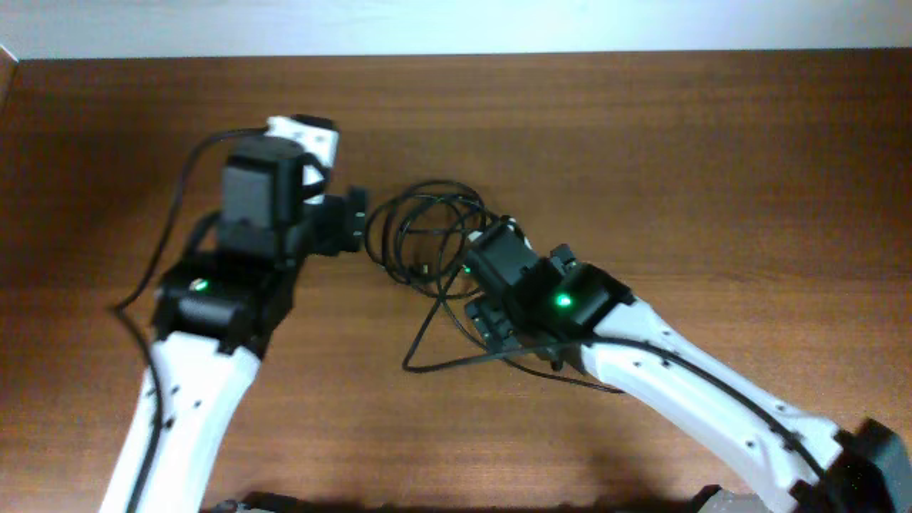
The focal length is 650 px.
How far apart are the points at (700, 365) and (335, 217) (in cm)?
35.0
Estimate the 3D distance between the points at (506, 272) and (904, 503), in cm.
32.4
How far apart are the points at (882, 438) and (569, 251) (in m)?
0.37
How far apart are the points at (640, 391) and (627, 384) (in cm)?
1.1
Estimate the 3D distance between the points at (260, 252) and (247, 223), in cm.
2.5
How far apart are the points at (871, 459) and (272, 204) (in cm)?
44.0
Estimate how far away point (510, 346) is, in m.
0.71
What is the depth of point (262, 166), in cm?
47.4
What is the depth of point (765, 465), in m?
0.42
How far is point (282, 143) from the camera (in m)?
0.52
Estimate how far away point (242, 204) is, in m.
0.49
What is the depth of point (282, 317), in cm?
49.9
